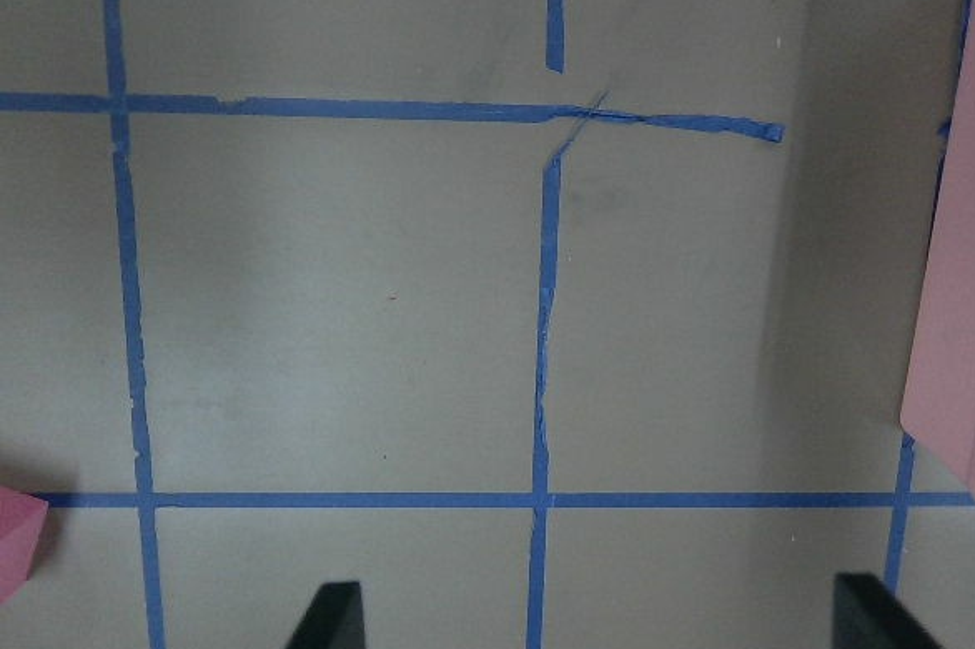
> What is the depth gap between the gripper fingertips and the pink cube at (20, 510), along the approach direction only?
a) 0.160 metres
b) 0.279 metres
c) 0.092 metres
b
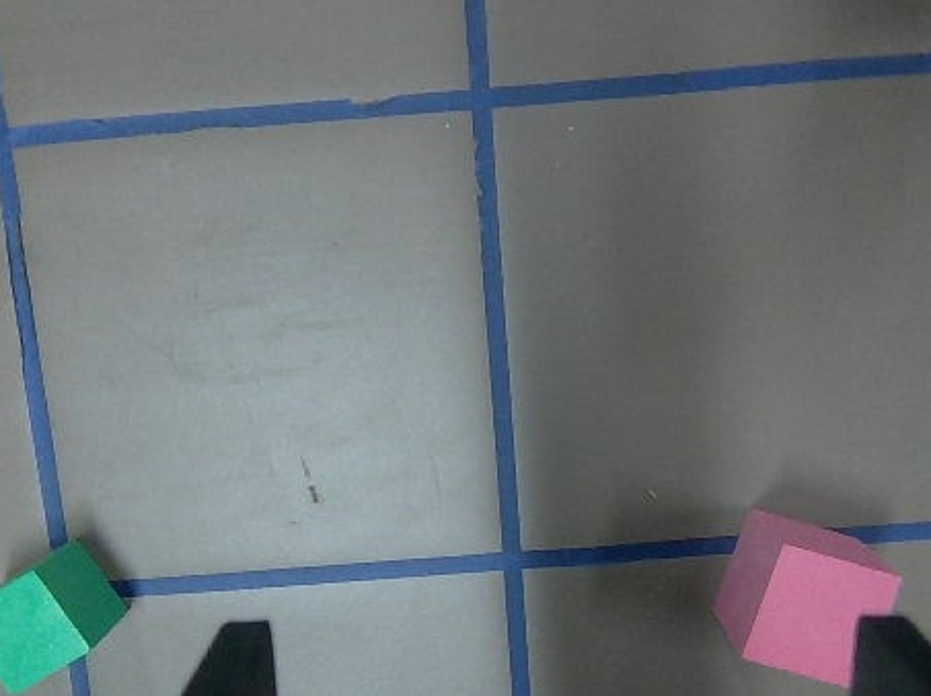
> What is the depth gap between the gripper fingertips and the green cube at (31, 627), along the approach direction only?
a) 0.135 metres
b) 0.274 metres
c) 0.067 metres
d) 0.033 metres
b
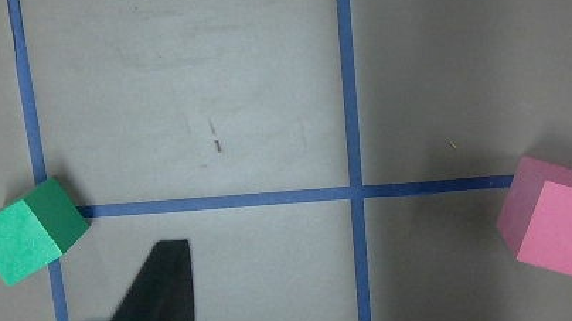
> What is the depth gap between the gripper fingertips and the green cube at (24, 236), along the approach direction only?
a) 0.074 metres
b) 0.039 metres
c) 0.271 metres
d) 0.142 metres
c
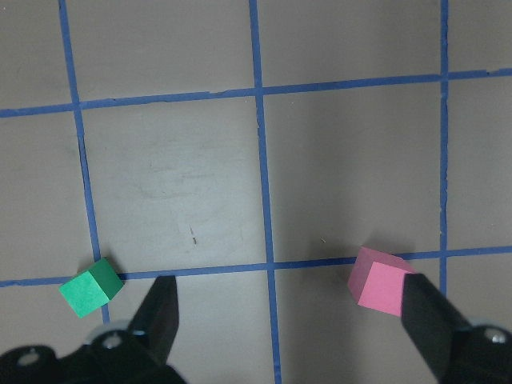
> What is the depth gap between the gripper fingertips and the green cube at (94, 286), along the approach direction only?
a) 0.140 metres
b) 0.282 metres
b
